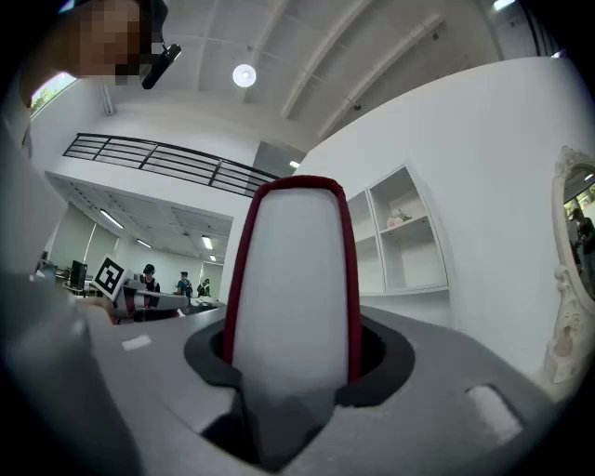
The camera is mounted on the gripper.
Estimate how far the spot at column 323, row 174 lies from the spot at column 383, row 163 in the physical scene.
Estimated: 88.9 cm.
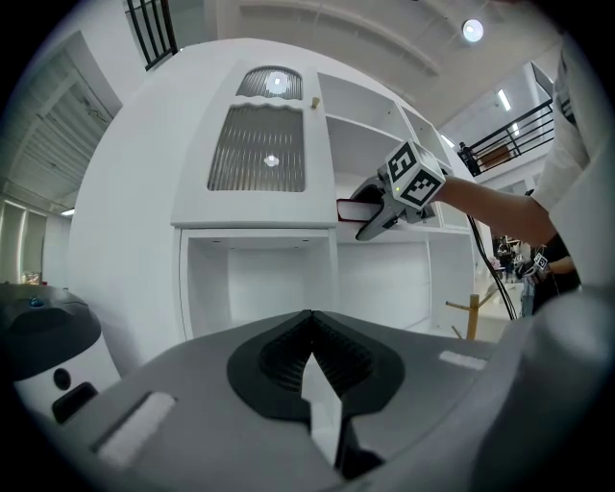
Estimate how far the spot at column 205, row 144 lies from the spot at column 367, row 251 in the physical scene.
Estimated: 60.9 cm.
